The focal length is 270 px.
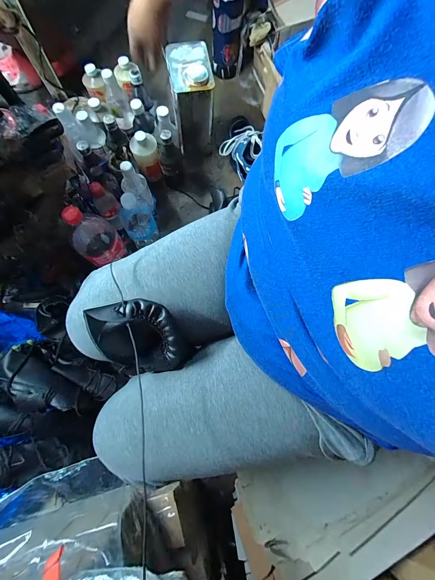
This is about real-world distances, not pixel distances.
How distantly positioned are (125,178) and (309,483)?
804mm

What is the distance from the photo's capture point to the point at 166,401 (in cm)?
30.1

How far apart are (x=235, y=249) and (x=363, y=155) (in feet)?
0.610

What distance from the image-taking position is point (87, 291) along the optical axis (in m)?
0.329

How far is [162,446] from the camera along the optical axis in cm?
28.2

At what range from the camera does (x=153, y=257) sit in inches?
13.25

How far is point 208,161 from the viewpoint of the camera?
0.884m

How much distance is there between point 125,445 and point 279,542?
0.376m

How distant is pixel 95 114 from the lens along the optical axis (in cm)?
74.3

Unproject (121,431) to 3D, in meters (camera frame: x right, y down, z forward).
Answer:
(-0.104, 0.154, 0.292)

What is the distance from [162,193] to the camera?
0.833 meters

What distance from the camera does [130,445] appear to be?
282mm

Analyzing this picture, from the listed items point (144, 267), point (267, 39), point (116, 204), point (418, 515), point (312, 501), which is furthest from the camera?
point (267, 39)

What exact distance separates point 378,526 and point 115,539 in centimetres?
39.9

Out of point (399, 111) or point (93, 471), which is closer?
point (399, 111)

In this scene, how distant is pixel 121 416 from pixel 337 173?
0.311 m

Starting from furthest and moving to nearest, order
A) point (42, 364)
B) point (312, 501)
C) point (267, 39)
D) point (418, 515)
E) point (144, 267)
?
1. point (267, 39)
2. point (42, 364)
3. point (312, 501)
4. point (418, 515)
5. point (144, 267)

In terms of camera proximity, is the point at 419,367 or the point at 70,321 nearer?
the point at 419,367

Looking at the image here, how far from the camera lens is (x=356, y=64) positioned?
0.133 m

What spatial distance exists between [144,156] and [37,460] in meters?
0.764

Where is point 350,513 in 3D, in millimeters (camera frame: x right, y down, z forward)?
(224, 376, 452)

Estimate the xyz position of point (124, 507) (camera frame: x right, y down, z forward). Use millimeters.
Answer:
(-143, 336, 414)

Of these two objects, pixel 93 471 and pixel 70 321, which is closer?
pixel 70 321
